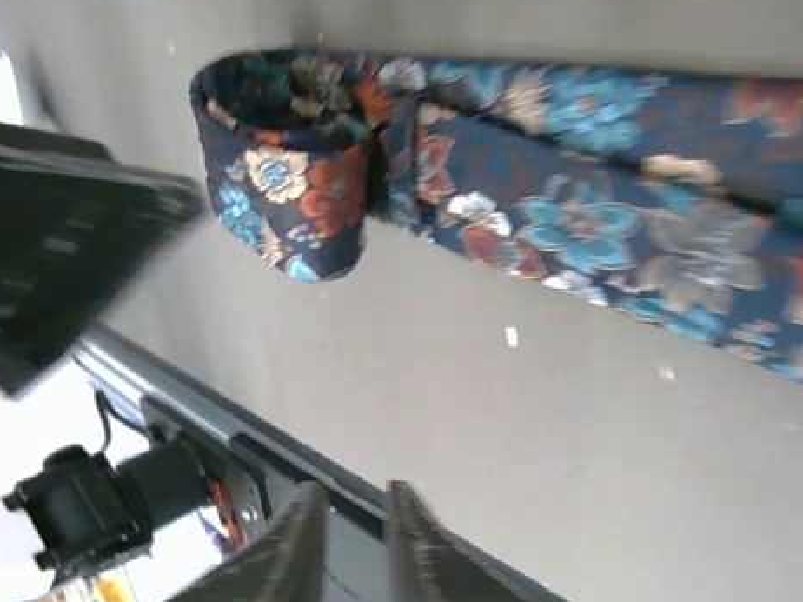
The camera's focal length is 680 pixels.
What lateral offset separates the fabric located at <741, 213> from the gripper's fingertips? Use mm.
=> right 98 millimeters
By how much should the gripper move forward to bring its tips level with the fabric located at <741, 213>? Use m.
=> approximately 0.07 meters
